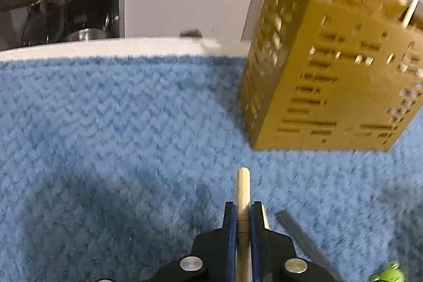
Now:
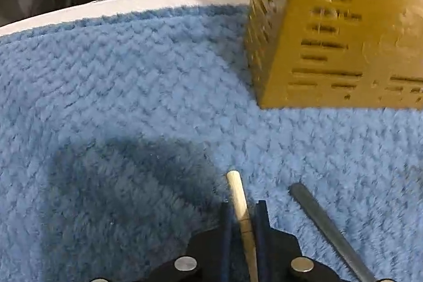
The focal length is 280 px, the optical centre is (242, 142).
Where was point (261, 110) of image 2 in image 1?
[253, 151]
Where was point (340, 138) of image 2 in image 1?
[317, 175]
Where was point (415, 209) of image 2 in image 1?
[379, 232]
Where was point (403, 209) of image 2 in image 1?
[369, 232]
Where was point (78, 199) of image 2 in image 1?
[101, 216]
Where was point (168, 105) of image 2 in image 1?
[177, 144]
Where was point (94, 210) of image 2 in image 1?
[115, 227]
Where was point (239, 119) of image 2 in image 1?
[236, 158]
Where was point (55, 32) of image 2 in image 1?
[70, 65]
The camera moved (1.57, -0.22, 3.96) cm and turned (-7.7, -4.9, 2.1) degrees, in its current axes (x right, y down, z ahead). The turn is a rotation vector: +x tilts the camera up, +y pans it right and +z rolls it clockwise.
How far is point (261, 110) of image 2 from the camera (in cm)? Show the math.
Same point in image 1: (253, 151)
Lens distortion: small
Without the rotation = (253, 151) rotated by (7.7, 4.9, -2.1) degrees = (277, 112)
Disparity in x = 277 − 261 = 16 px
Pixels from centre = 277 − 242 = 35 px
Depth = (focal length × move right − pixels from centre × move ahead) / disparity = (280 × 1.57 − 35 × 3.96) / 16 = (439.6 − 138.6) / 16 = 301 / 16 = 18.8 cm
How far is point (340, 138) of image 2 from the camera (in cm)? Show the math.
Same point in image 1: (317, 175)
Lens distortion: too large to triangulate
Depth ≈ 17.6 cm
